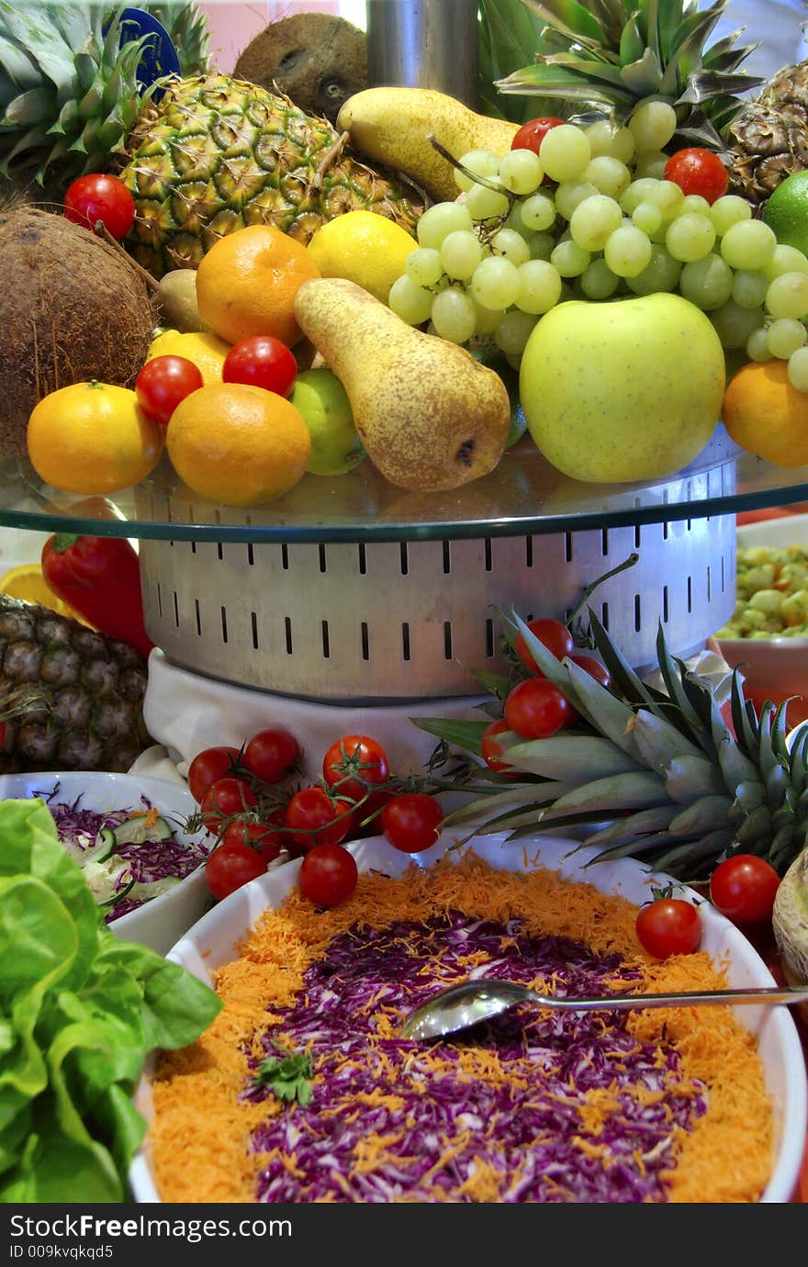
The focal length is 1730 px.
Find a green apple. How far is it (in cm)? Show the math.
Position in the image: (623, 386)
Endpoints: (524, 412), (722, 359)
Apparent size = √((722 - 524)² + (412 - 359)²) = 205 px
True size ≈ 8.5 cm
Distance = focal length · true size / apparent size = 1730 · 8.5 / 205 = 71.7 cm
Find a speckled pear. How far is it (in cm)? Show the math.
Position in the image: (407, 389)
Endpoints: (306, 283), (485, 473)
Apparent size = √((485 - 306)² + (473 - 283)²) = 261 px
True size ≈ 10.8 cm
Distance = focal length · true size / apparent size = 1730 · 10.8 / 261 = 71.6 cm
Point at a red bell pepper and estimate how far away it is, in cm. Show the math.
Position in the image: (99, 584)
Endpoints: (55, 533), (153, 645)
Apparent size = √((153 - 55)² + (645 - 533)²) = 149 px
True size ≈ 8.9 cm
Distance = focal length · true size / apparent size = 1730 · 8.9 / 149 = 103.3 cm
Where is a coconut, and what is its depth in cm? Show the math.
Position in the image: (308, 61)
Endpoints: (240, 55), (366, 67)
Apparent size = √((366 - 240)² + (67 - 55)²) = 127 px
True size ≈ 7.6 cm
Distance = focal length · true size / apparent size = 1730 · 7.6 / 127 = 103.5 cm
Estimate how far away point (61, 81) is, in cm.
89.4
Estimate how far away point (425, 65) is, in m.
0.967
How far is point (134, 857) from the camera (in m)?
0.871
